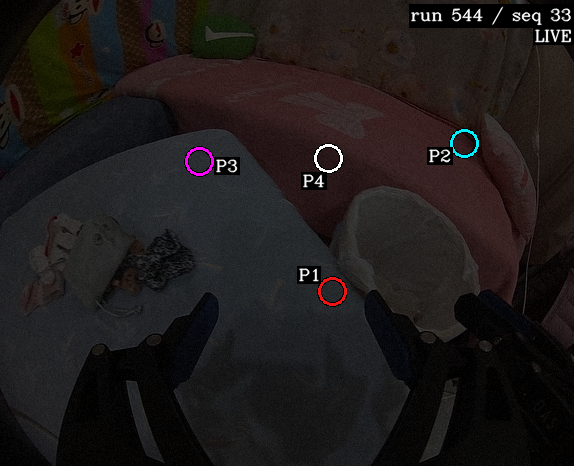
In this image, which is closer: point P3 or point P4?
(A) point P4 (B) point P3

(B) point P3

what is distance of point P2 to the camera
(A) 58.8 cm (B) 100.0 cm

(A) 58.8 cm

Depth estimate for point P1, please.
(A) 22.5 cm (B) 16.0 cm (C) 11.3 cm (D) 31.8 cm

(A) 22.5 cm

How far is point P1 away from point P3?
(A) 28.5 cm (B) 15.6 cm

(A) 28.5 cm

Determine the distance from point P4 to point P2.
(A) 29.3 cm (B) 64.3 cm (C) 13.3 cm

(B) 64.3 cm

